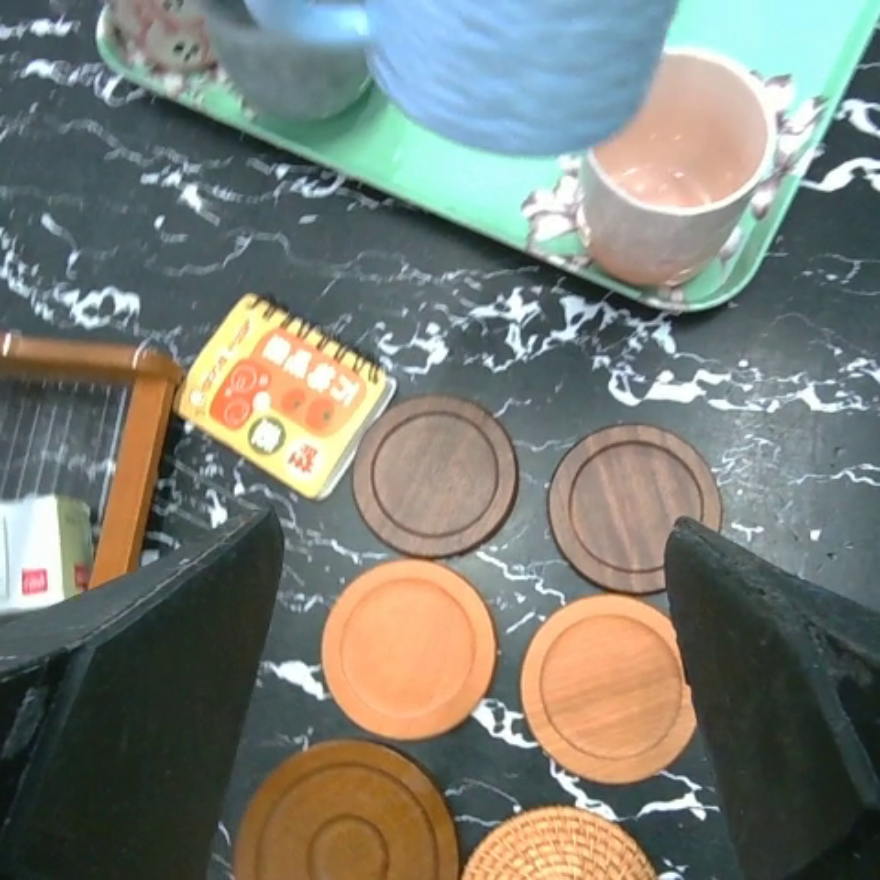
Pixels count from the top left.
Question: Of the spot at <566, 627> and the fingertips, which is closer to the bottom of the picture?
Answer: the spot at <566, 627>

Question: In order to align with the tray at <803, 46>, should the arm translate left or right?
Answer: right

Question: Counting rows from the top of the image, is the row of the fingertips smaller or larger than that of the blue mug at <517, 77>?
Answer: larger

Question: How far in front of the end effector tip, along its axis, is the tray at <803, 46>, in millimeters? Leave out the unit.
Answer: 384

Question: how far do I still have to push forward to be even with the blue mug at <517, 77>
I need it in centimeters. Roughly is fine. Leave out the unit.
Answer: 13

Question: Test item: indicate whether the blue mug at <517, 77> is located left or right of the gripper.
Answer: right

